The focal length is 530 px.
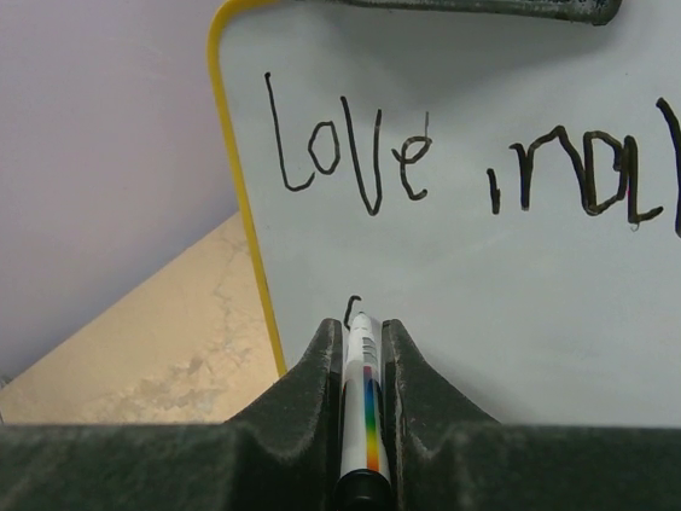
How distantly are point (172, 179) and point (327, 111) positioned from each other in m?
0.469

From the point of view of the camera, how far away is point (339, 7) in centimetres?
18.9

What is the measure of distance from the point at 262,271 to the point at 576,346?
0.495ft

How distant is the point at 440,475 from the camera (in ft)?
0.133

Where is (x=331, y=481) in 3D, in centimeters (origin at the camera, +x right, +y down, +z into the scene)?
(-0.2, 4.0, 9.1)

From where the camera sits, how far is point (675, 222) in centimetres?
14.5

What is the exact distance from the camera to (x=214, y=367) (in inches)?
18.35

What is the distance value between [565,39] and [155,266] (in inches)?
23.23

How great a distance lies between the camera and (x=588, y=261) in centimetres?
16.4

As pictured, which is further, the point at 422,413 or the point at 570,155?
the point at 570,155

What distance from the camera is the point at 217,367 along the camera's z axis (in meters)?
0.464

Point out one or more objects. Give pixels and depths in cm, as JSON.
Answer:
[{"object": "white marker", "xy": [362, 394], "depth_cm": 11.2}, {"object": "board", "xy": [572, 317], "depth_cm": 17.3}]

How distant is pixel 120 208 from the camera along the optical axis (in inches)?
23.94

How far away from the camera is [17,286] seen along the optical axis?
1.872 feet

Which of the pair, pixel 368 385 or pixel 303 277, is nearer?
pixel 368 385

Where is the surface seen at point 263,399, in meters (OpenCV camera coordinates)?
(-0.013, 0.025, 0.092)

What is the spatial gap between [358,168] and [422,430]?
14.6 centimetres

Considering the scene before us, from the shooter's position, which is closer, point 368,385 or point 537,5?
point 368,385
